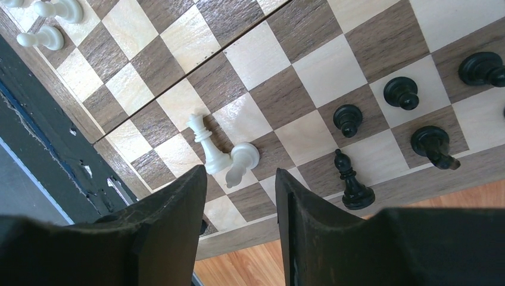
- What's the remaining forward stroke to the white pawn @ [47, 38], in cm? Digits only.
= 8.0
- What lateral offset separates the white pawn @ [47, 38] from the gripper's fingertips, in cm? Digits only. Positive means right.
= -13.1
